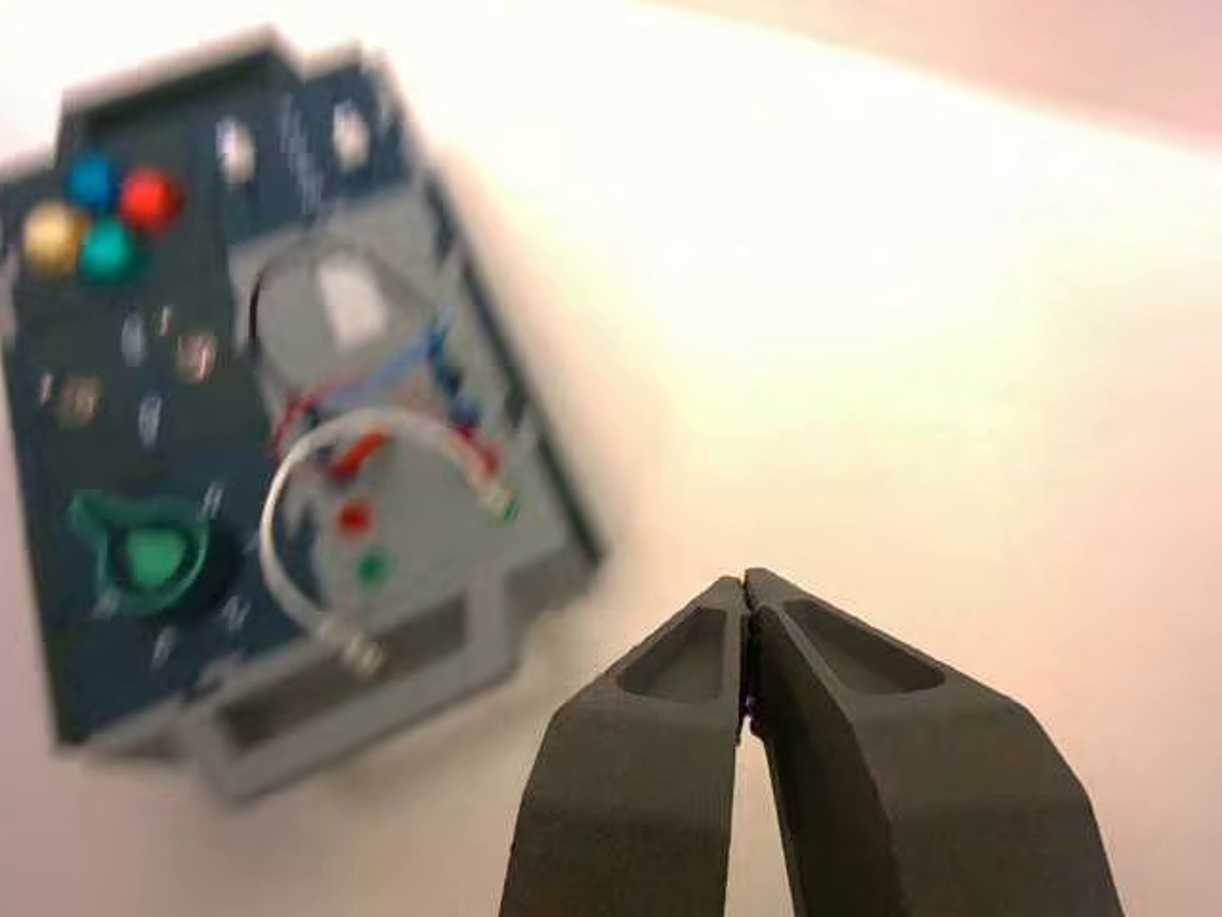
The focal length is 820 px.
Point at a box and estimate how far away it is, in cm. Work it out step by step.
Location: (201, 633)
Opposite edges: (22, 510), (490, 299)
Size in the image = √((490 - 22)² + (510 - 299)²) = 513 px
Real size ≈ 21.7 cm
Distance from the camera = focal length · real size / size in the image = 820 · 21.7 / 513 = 34.7 cm
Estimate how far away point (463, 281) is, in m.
0.386
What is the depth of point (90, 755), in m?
0.303
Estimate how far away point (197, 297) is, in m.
0.387
